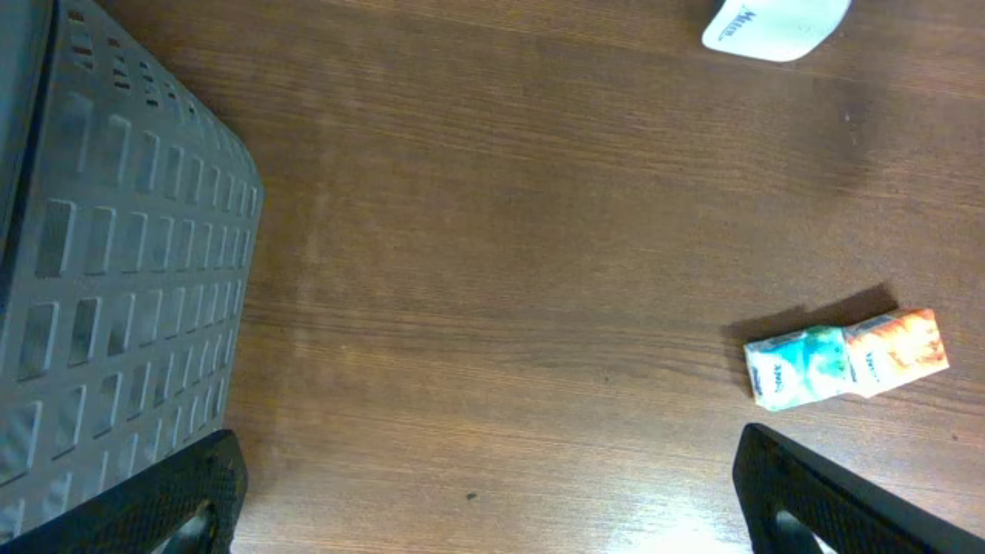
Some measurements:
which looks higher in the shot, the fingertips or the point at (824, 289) The point at (824, 289) is higher in the shot.
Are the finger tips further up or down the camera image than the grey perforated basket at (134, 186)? The finger tips are further down in the camera image.
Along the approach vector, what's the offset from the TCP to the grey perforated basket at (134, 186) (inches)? Around 5.5 in to go.
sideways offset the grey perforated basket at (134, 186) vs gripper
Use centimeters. I'd say 15.7 cm to the left.
